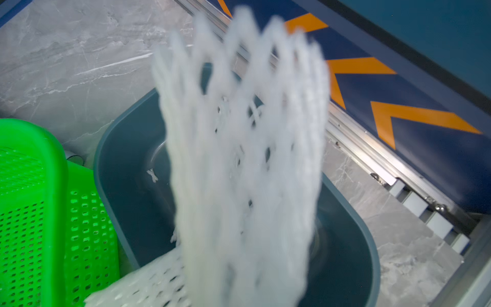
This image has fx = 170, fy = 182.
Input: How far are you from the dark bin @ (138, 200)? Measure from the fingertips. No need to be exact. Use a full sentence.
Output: The distance separating the dark bin @ (138, 200) from the fingertips is 5 inches.
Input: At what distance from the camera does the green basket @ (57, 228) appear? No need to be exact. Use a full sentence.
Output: The estimated depth of the green basket @ (57, 228) from the camera is 5 inches.
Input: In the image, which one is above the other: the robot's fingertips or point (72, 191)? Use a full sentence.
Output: In the image, point (72, 191) is above the robot's fingertips.
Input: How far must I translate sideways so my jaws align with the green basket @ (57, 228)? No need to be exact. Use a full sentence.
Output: Seen from the wrist camera, the green basket @ (57, 228) is offset from the fingertips by 5 inches to the left.
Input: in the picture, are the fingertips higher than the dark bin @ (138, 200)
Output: No.
